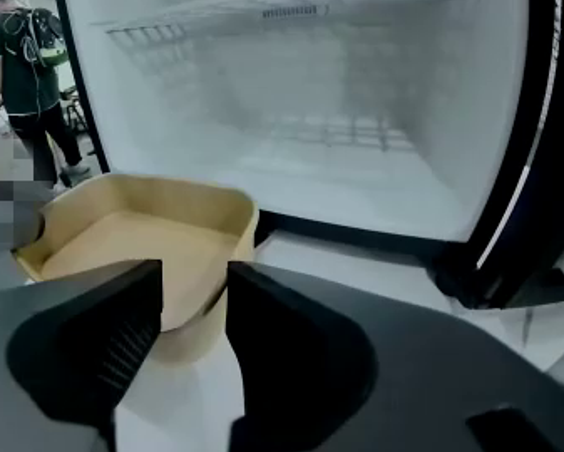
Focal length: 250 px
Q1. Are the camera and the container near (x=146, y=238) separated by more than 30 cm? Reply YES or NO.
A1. NO

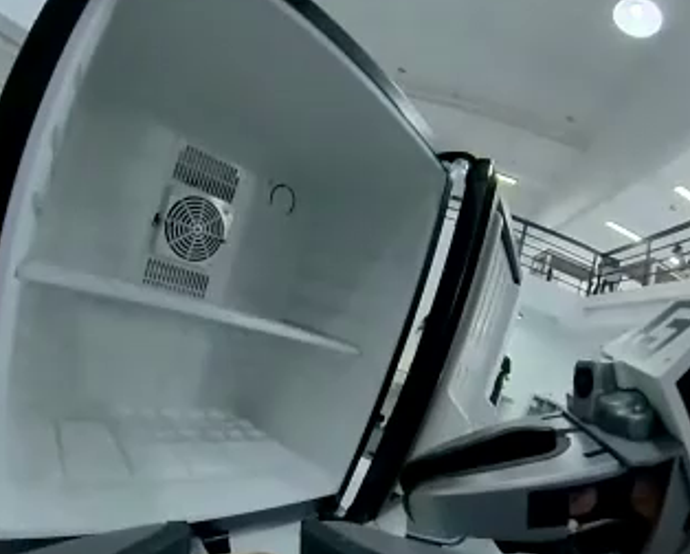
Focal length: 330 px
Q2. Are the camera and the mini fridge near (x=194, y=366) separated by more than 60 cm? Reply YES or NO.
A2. NO

